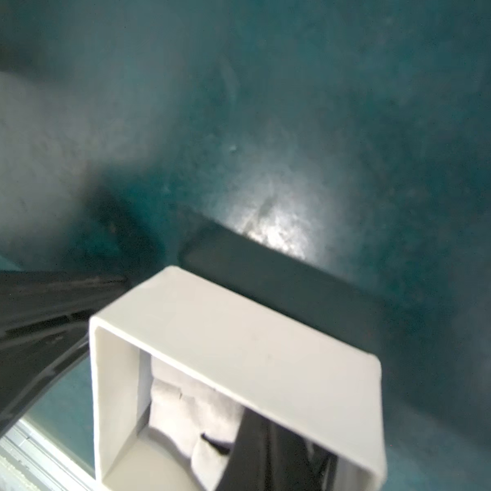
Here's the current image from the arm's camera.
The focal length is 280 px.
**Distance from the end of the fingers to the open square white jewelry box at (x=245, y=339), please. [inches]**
1.3

